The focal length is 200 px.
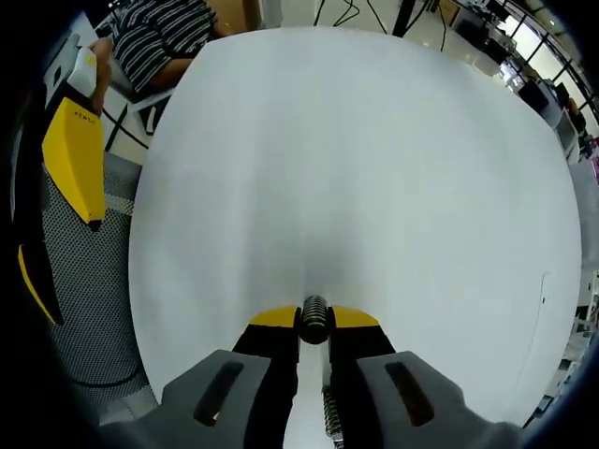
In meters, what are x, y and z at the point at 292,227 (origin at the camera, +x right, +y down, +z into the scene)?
(-0.011, 0.005, 0.149)

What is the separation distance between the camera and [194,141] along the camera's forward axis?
0.169 m

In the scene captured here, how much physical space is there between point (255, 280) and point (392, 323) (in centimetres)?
11.4

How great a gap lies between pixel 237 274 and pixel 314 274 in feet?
0.195

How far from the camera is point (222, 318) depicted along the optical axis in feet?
0.441

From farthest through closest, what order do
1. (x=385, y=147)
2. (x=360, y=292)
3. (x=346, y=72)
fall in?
(x=346, y=72) → (x=385, y=147) → (x=360, y=292)

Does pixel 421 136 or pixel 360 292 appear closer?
pixel 360 292

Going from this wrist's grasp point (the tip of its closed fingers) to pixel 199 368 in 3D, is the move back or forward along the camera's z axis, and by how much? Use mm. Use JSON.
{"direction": "back", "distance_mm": 81}

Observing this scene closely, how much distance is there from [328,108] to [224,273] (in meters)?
0.179

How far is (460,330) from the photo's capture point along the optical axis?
0.412 ft

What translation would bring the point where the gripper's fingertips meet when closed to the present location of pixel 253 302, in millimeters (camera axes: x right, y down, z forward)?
(-45, 0, 12)

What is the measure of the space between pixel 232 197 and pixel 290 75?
0.161 m

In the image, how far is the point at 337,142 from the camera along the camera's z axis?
0.165 m

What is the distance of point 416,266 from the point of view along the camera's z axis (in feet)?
0.464

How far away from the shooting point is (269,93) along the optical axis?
180 mm

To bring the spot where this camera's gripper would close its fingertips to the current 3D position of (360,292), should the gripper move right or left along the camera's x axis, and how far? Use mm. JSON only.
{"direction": "right", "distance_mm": 36}

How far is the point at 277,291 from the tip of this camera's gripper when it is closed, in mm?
31

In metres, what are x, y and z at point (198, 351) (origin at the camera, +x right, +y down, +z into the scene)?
(-0.095, 0.115, 0.127)

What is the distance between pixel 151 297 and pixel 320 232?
174 millimetres

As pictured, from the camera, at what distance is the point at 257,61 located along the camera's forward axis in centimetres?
19.6

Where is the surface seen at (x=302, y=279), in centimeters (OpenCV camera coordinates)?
(-0.3, 4.3, 14.1)

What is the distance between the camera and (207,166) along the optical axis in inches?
6.39

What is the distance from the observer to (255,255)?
0.477ft

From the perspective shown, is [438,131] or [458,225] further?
[438,131]

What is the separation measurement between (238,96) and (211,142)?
0.065 meters

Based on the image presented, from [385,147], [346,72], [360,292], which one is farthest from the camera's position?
[346,72]
